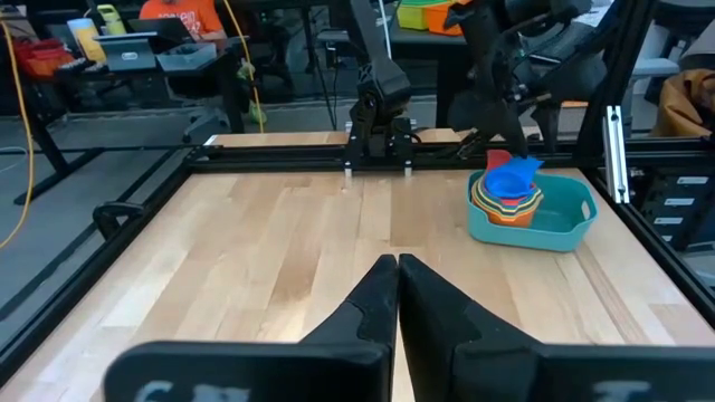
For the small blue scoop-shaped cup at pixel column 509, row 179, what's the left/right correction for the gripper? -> right by 6.9 in
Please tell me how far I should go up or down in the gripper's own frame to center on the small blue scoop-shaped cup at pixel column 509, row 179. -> down by 2.7 in
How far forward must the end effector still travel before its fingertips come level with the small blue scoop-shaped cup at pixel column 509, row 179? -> 13.4 in
